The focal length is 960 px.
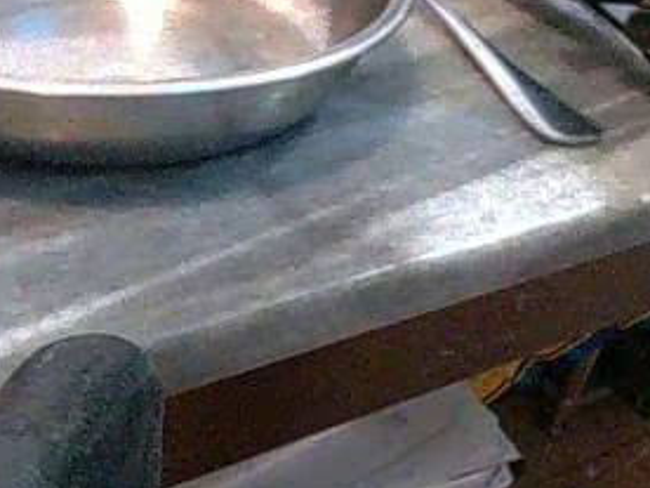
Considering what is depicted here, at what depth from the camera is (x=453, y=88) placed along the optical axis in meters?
0.271

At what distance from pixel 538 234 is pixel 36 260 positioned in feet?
0.367

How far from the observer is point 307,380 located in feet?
0.676

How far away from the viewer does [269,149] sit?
0.235 meters

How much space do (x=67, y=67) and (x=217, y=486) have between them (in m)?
0.526

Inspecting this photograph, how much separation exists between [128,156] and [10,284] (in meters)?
0.041

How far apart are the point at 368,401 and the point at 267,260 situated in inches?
1.84

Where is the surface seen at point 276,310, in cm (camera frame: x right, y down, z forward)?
(-1.0, 1.4, 19.2)

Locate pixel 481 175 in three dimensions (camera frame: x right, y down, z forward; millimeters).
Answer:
(39, -17, 239)

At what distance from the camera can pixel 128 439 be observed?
0.090m

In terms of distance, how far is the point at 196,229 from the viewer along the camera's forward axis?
207 millimetres

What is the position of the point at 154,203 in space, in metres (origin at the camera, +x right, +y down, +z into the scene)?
(-0.037, -0.008, 0.213)

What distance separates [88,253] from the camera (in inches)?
7.76

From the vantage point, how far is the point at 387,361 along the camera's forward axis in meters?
0.219

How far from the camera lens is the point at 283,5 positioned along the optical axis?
28.5cm

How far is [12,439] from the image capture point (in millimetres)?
75

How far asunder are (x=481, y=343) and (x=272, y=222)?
0.063 metres
